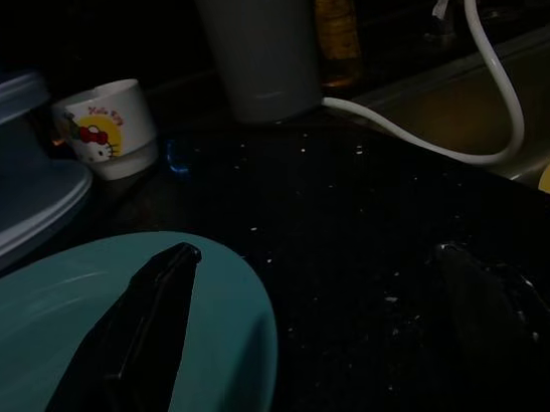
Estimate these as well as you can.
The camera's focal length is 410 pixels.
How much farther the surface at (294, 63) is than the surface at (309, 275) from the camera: two hundred twenty-one millimetres.
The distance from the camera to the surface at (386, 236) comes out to two hundred twenty-one millimetres.
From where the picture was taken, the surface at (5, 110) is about three hundred ten millimetres away.
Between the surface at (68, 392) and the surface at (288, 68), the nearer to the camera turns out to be the surface at (68, 392).
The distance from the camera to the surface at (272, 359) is one hundred fifty-seven millimetres.
